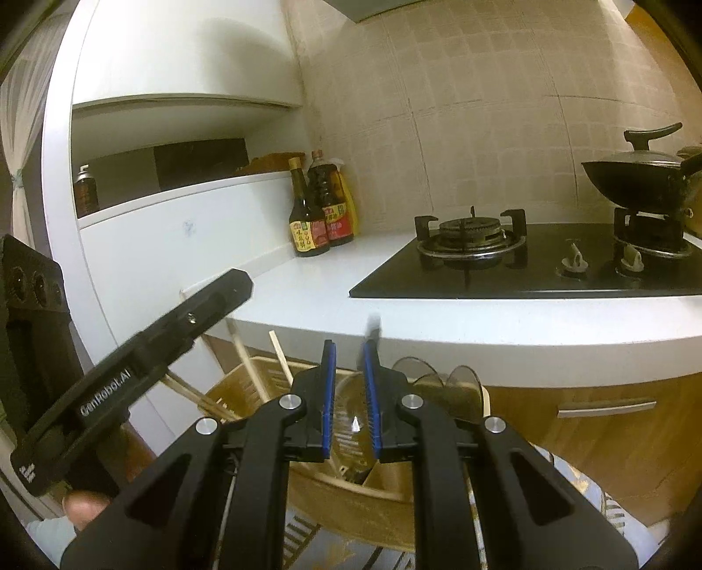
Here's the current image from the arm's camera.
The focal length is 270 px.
From the viewpoint of this photo, the point at (170, 325) is 9.4cm away.
Looking at the point at (398, 108) and the point at (408, 255), what sits nearer the lens is the point at (408, 255).
Comparing the point at (420, 500) and the point at (141, 172), the smaller distance from the camera belongs to the point at (420, 500).
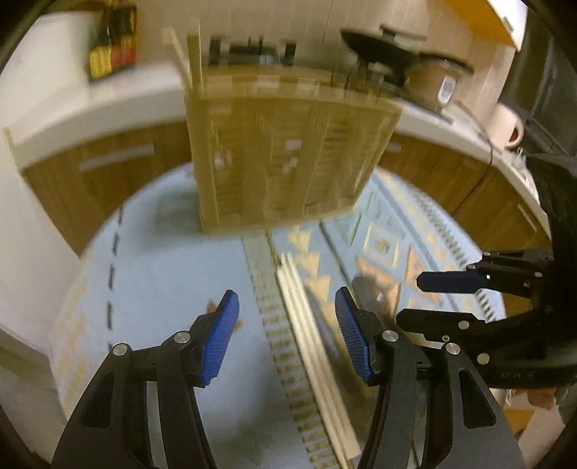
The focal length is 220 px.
From the viewpoint of this photo, the point at (140, 154) is 26.5cm away.
Looking at the point at (269, 185) and the point at (140, 200), what sits nearer the lens is the point at (269, 185).
Comparing the point at (153, 221) and the point at (381, 369), the smaller distance from the camera belongs to the point at (381, 369).
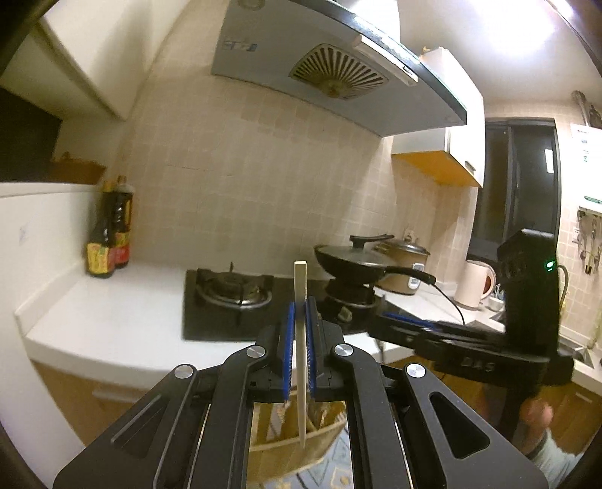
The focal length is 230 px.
From the viewpoint of this photo, the point at (320, 130) is 92.5cm away.
Looking at the point at (221, 261) and the point at (159, 356), what sits nearer the lens is the point at (159, 356).
Comparing the point at (364, 124) and the point at (183, 202), the smaller distance from the camera belongs to the point at (183, 202).
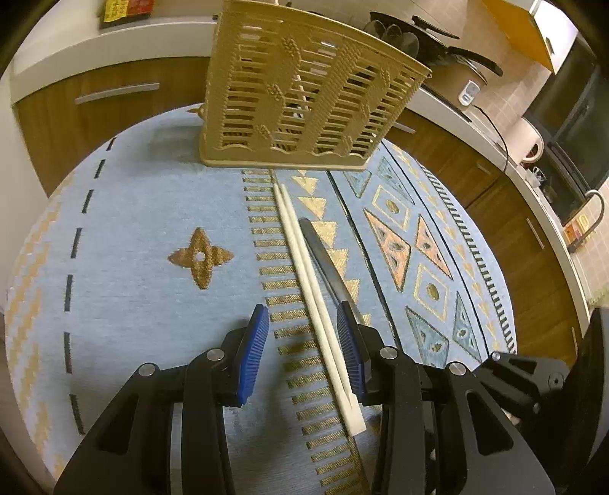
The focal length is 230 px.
From the viewpoint of this photo, the point at (481, 293) is 23.3cm away.
Looking at the point at (365, 420) and the point at (494, 336), what sits nearer the lens is the point at (365, 420).
Comparing the point at (329, 238) and the point at (138, 352), the smaller distance from the camera belongs to the point at (138, 352).
